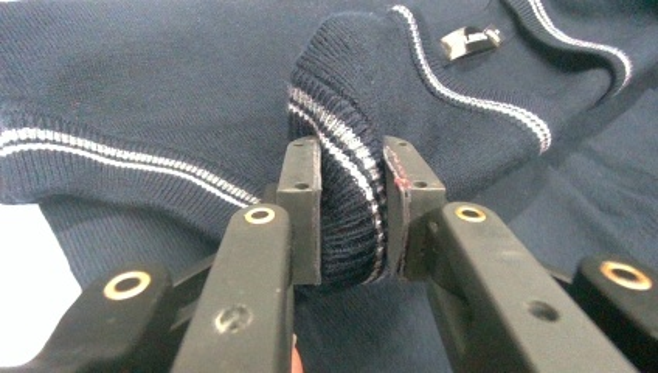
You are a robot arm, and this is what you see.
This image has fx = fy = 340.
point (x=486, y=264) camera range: 62 millimeters
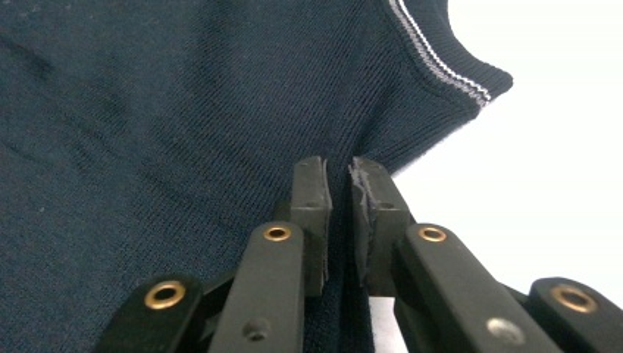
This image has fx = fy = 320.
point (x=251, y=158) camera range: 124 millimeters
